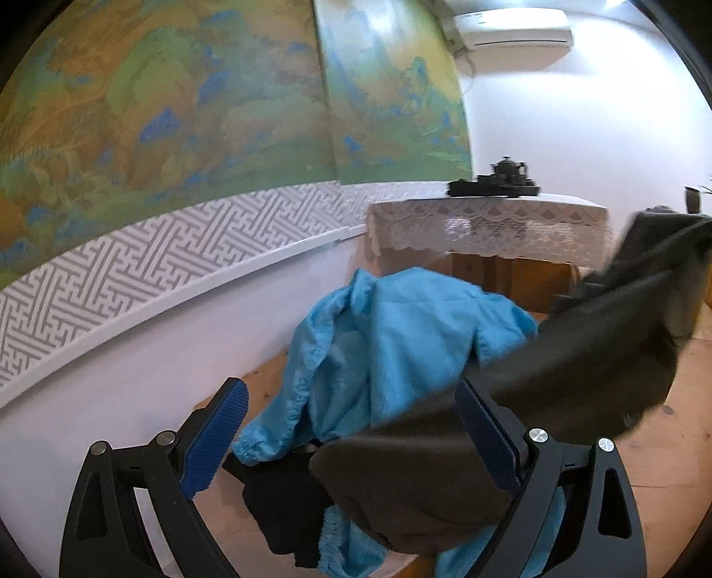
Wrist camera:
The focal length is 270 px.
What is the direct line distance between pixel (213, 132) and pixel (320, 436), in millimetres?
553 mm.
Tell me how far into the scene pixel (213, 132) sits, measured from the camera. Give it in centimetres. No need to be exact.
40 cm.
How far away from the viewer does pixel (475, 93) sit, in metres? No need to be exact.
1.42 m.
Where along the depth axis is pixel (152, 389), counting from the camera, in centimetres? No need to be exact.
41 cm.
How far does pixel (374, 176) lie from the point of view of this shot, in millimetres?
841 mm.
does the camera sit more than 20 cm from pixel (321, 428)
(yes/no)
Yes.
